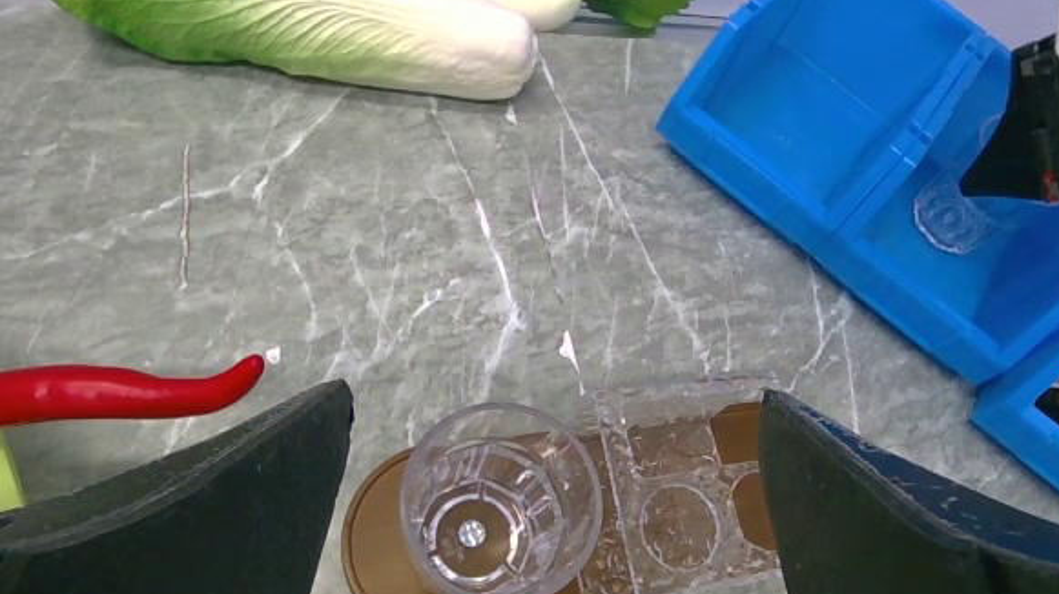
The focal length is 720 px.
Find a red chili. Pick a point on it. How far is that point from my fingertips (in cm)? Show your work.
Where the fingertips would meet: at (552, 404), depth ≈ 14.9 cm
Red chili: at (55, 392), depth ≈ 26.0 cm
Forward = object depth - fingertip depth = 26.0 - 14.9 = 11.1 cm
Right of the fingertips ≈ -18.8 cm
Down from the fingertips ≈ 0.9 cm
Distance = √(forward² + right² + down²) = √(11.1² + (-18.8)² + 0.9²) = 21.9 cm
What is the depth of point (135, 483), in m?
0.09
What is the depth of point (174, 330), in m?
0.40
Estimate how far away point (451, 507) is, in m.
0.37
